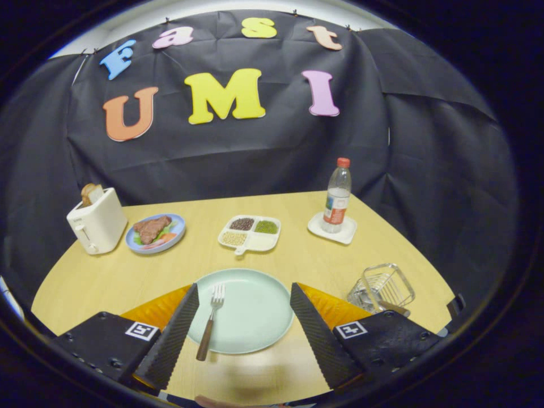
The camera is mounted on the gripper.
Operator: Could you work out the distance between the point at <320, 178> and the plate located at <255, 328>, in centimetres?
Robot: 84.6 cm
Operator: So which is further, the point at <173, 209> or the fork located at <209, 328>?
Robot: The point at <173, 209>
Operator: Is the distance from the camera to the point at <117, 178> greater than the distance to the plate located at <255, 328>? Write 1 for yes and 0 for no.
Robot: 1
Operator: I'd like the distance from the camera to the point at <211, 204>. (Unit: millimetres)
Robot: 691 mm
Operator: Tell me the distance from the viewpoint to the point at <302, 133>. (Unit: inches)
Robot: 31.9 in
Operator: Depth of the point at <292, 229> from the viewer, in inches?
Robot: 21.1 in
